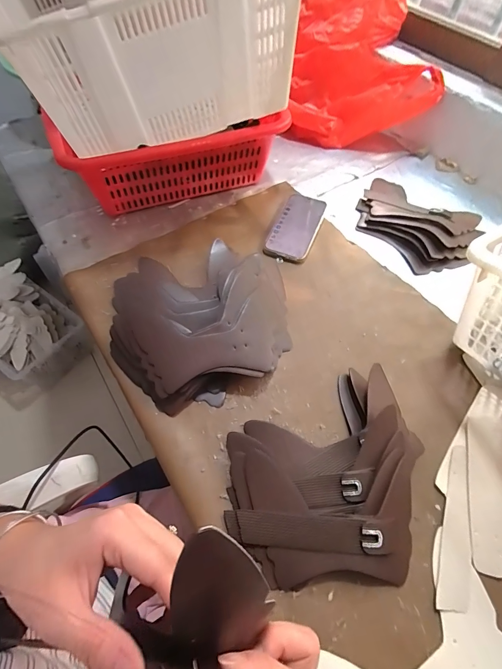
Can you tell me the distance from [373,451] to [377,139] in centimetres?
68.6

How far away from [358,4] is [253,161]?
41.4cm

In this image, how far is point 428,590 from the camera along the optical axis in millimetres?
313

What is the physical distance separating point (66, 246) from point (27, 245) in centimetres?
90.8

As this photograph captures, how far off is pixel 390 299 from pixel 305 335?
0.524 feet

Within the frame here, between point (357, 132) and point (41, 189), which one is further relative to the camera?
point (357, 132)

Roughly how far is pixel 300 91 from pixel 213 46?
38.1 centimetres

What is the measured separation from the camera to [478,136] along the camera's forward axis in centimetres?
66.8

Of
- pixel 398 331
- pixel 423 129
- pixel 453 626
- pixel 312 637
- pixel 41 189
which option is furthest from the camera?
pixel 423 129

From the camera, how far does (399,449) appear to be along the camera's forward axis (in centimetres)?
36.0

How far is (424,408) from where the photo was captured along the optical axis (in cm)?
42.4

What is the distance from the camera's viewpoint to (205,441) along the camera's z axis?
1.265 ft

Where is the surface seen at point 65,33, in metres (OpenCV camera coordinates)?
(-0.203, -0.325, 0.367)

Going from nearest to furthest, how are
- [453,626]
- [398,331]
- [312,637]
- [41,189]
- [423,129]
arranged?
[312,637] → [453,626] → [398,331] → [41,189] → [423,129]

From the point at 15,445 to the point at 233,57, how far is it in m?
1.485

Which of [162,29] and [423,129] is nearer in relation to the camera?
[162,29]

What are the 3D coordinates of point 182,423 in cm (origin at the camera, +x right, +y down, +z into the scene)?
(-8.7, 11.5, 39.5)

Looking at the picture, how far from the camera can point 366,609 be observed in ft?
0.998

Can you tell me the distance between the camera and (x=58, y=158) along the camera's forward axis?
475 millimetres

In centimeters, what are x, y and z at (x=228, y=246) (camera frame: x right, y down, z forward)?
(-3.9, -14.7, 55.8)

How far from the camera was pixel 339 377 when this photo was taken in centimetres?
44.3

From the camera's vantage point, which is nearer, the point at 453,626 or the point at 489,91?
the point at 453,626

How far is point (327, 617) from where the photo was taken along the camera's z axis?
299 mm
